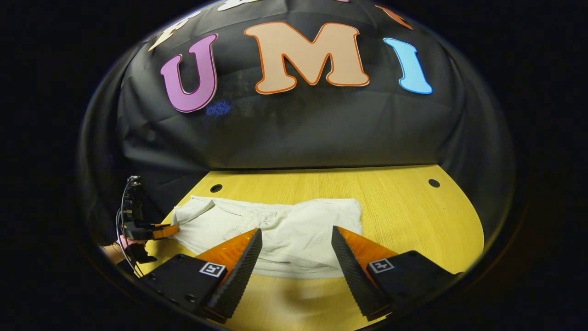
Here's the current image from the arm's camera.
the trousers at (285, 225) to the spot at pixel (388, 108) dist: 0.506 m
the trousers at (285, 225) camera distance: 0.294 m
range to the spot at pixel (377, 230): 0.291 m
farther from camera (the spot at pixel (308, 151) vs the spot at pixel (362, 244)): The spot at pixel (308, 151)
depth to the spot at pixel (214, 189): 0.552 m
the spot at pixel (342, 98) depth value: 0.390 m
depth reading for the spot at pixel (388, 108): 0.380 m
